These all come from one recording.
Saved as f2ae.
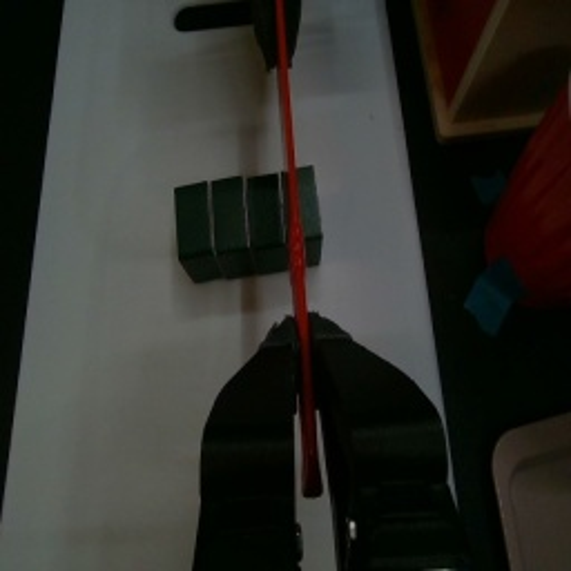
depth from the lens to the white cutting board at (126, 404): 228 mm
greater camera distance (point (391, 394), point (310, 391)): point (310, 391)
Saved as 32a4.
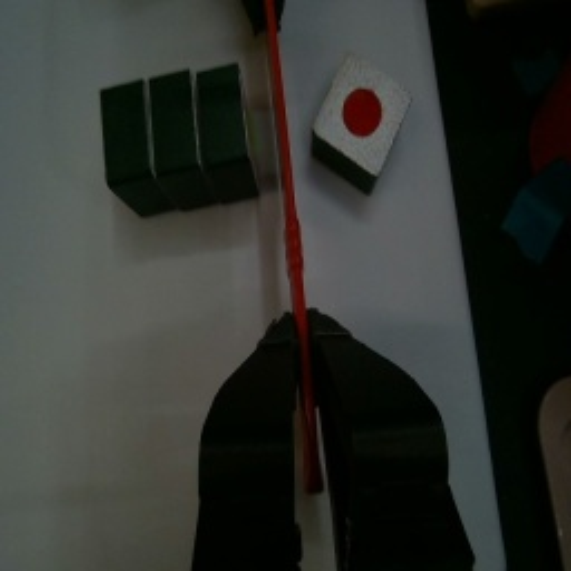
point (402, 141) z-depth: 194 mm
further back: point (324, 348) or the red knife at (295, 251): the red knife at (295, 251)
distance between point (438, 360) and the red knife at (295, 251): 93 mm
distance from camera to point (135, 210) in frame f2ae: 262 mm
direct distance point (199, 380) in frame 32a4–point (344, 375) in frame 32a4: 112 mm
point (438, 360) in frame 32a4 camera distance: 177 mm
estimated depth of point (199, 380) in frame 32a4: 182 mm
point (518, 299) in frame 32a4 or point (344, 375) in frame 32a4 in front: point (344, 375) in frame 32a4
